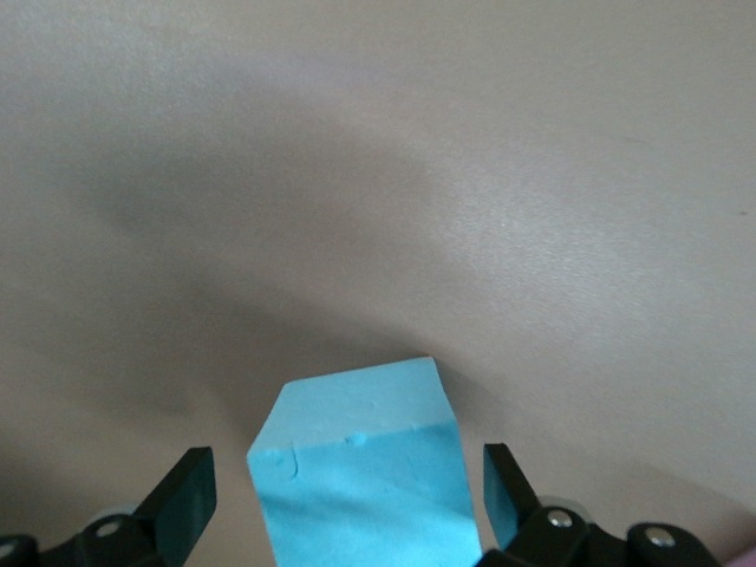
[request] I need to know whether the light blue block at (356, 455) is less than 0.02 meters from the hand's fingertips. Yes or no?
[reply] No.
